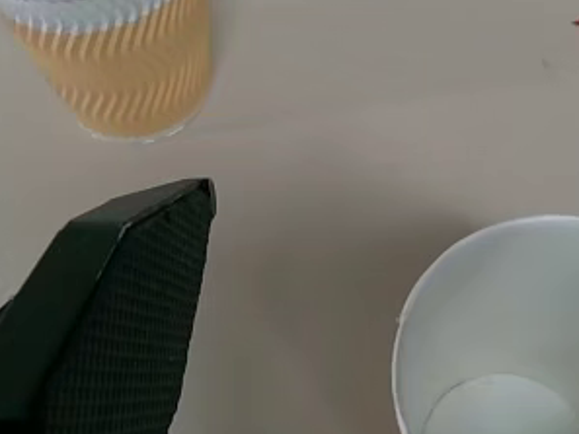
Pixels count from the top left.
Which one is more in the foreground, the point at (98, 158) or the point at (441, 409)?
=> The point at (441, 409).
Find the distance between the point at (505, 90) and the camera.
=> 28.4 cm.
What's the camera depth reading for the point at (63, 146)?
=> 29.3 cm.
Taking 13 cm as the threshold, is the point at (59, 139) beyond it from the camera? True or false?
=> True.
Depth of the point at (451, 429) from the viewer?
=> 22.4 cm.
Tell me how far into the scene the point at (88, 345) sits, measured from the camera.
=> 6.9 cm.
